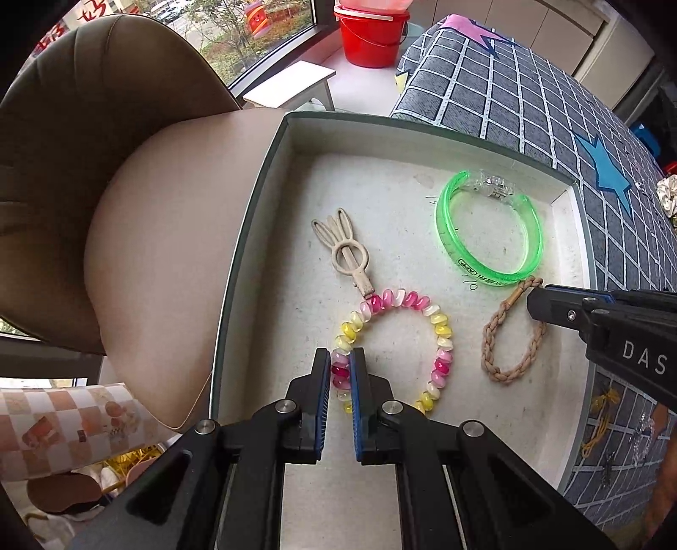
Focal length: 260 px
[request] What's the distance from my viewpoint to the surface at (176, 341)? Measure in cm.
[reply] approx. 26.2 centimetres
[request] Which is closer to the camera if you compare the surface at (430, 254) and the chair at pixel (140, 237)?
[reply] the surface at (430, 254)
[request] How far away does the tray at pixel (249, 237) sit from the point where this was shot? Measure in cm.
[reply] approx. 11.9 centimetres
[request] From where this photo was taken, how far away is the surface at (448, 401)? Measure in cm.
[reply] approx. 12.7 centimetres
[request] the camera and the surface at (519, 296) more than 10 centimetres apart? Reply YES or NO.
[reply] YES
